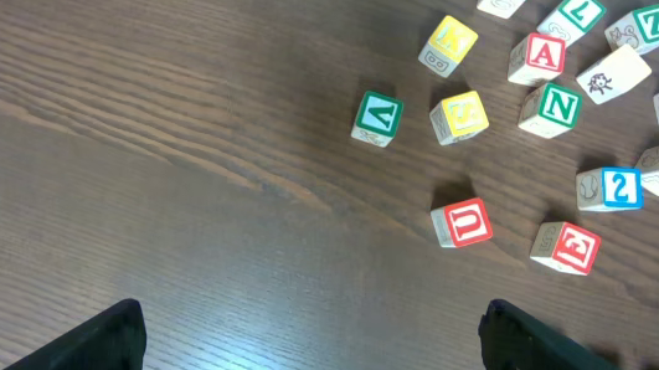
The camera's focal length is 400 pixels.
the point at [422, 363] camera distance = 30.9 centimetres
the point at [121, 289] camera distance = 30.1 centimetres
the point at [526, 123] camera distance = 33.0 centimetres
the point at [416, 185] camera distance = 32.8 centimetres
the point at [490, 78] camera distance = 34.6 centimetres
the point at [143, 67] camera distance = 32.7 centimetres
